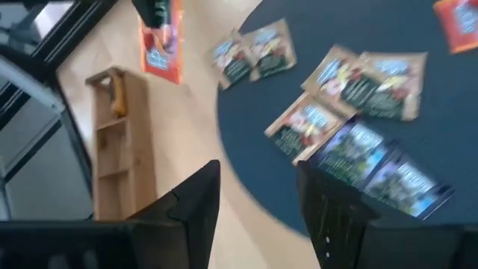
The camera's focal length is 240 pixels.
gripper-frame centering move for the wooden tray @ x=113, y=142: 8.7 inches left, 3.9 inches down
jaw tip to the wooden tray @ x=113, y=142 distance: 14.6 inches
